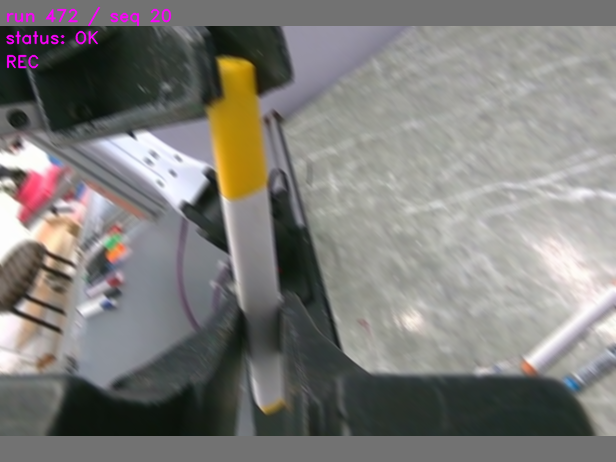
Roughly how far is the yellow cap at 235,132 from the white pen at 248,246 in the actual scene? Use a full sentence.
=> The Euclidean distance from the yellow cap at 235,132 to the white pen at 248,246 measures 33 millimetres.
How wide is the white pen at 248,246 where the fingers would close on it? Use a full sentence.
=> The real-world width of the white pen at 248,246 is close to 12 millimetres.
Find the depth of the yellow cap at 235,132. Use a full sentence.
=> The z-distance from the camera to the yellow cap at 235,132 is 96 millimetres.
